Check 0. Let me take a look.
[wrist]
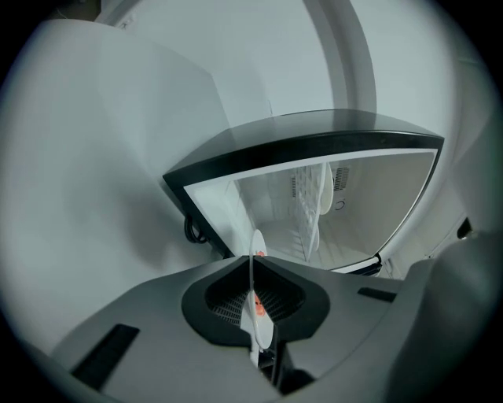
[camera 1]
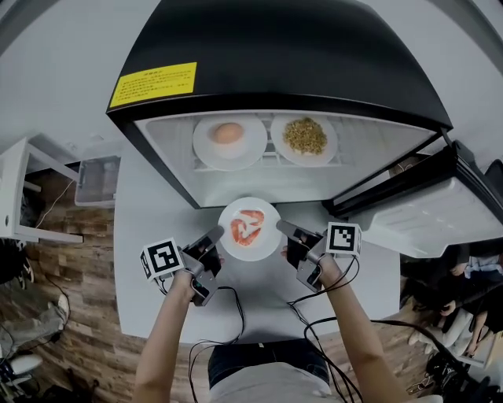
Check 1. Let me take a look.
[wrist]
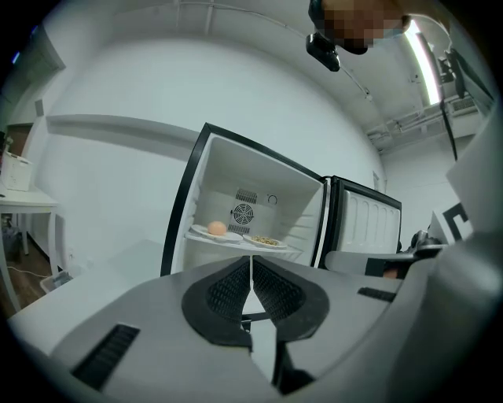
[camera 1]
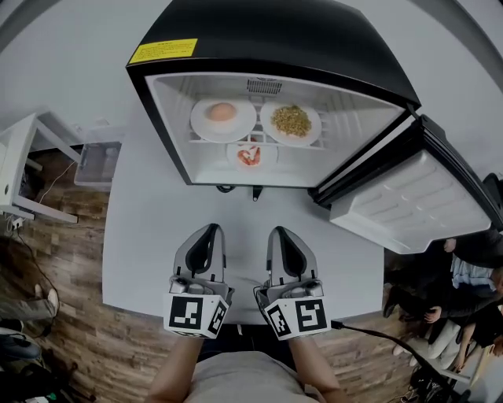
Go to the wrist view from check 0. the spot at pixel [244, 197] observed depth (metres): 0.363
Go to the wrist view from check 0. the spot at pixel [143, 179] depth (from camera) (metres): 0.134
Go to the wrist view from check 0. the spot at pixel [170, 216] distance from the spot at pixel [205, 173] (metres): 0.115
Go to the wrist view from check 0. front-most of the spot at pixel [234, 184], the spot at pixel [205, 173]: spot at pixel [205, 173]
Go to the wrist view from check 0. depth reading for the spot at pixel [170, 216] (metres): 0.175
